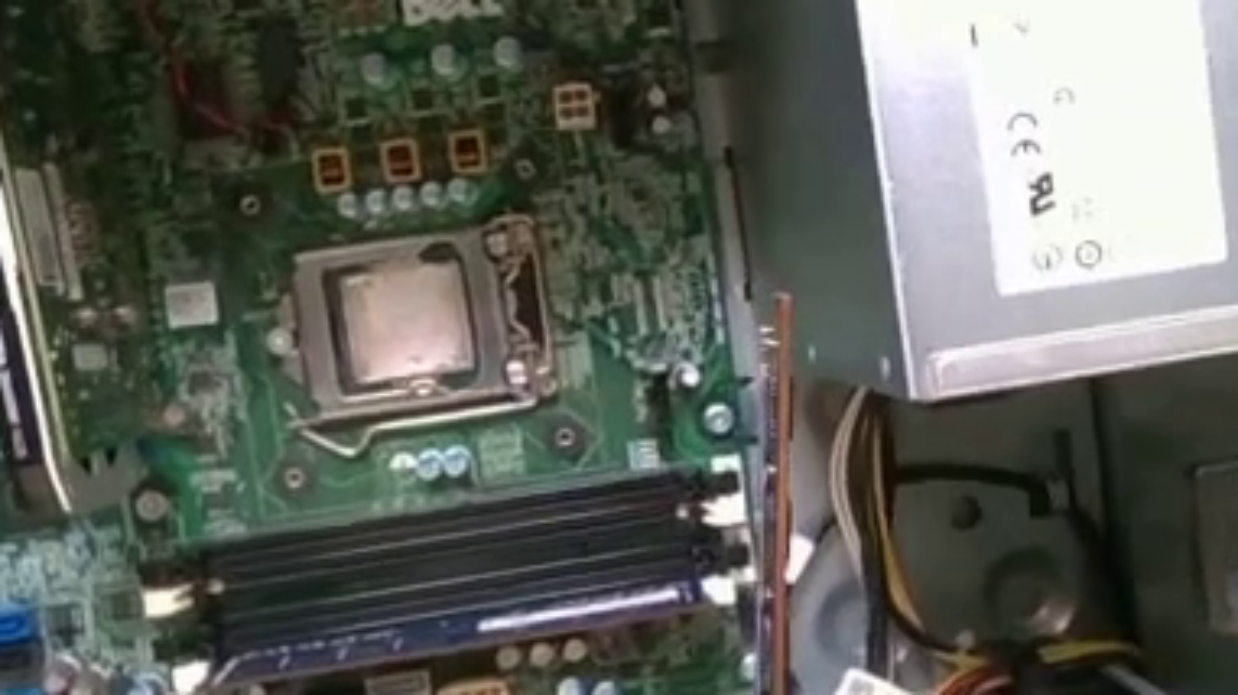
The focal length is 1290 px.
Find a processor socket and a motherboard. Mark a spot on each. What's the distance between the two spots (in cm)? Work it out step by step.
Processor socket: pixel (417, 326), depth ~ 34.9 cm
Motherboard: pixel (264, 287), depth ~ 35.0 cm
Difference in the image plane ~ 4.3 cm
Depth difference = 35.0 - 34.9 = 0.1 cm
Total distance = sqrt(difference in the image plane**2 + depth difference**2) = sqrt(4.3**2 + 0.1**2) = 4.3 cm
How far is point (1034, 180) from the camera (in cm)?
22.2
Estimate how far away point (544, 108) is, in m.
0.353
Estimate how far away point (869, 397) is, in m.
0.356
